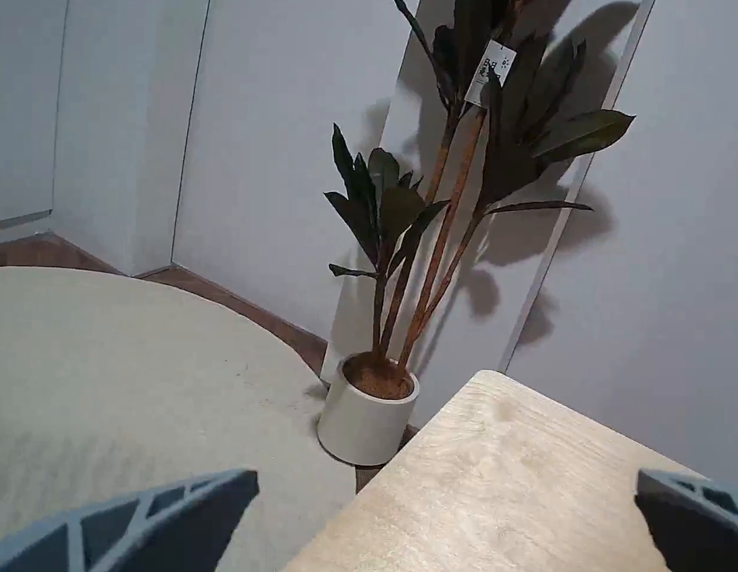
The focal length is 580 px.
Of the point at (560, 50) and the point at (93, 185), which one is farther from the camera?
the point at (93, 185)
Measure the point at (237, 466) to the point at (93, 185), straight line. Measure in meters.
1.17 metres
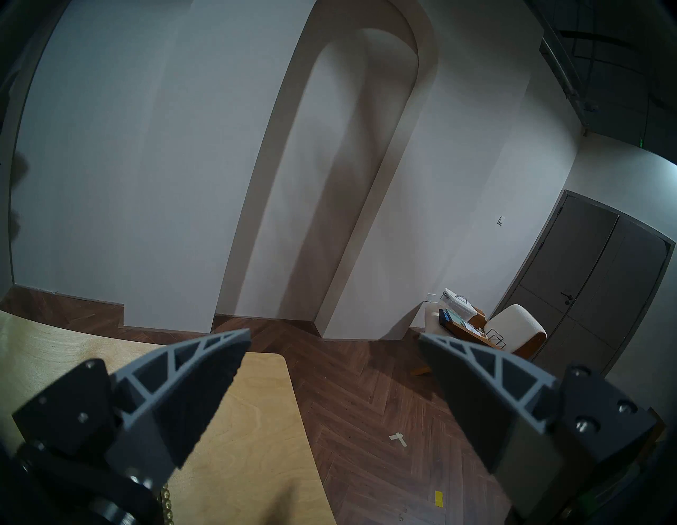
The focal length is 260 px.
Of the point at (225, 459) and the point at (225, 130), which one is farther from the camera?
the point at (225, 130)
Measure the point at (225, 130) to the point at (492, 267), straight line. Measure in meters.
2.79 metres
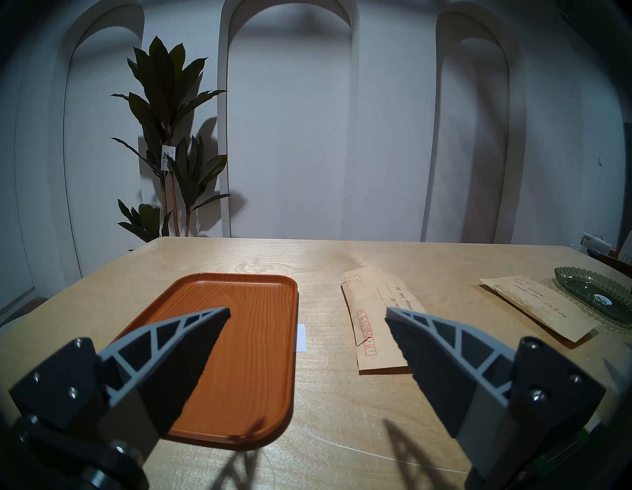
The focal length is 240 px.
Of the point at (371, 355) and the point at (410, 100), which one is farther from the camera?
the point at (410, 100)
Measure the point at (484, 72) to the point at (356, 275), straight line. Measure in meters.
2.12 metres
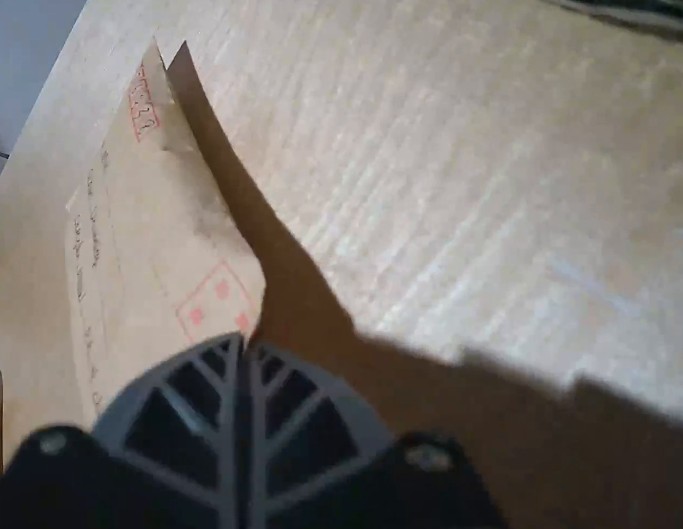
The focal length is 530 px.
Measure the point at (140, 481) to the point at (668, 433), straight line. Measure in meters.
0.07 metres
